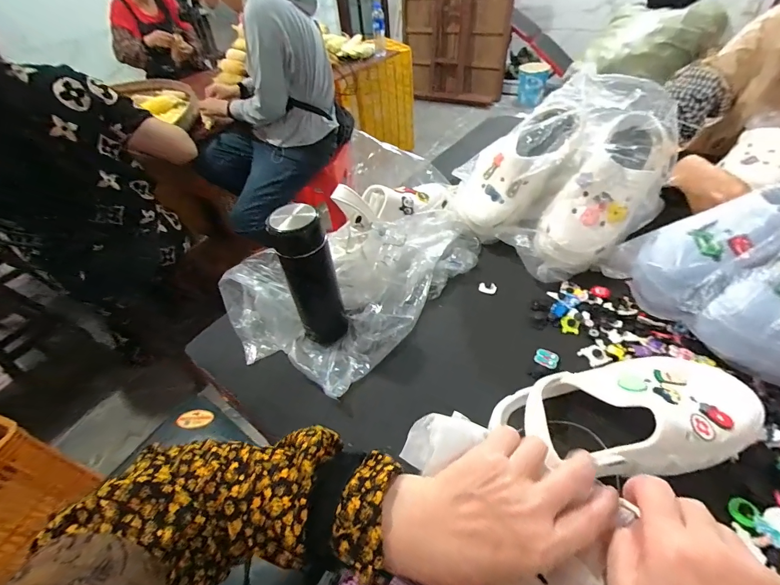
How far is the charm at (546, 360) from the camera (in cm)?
47.9
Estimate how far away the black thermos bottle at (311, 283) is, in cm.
48.4
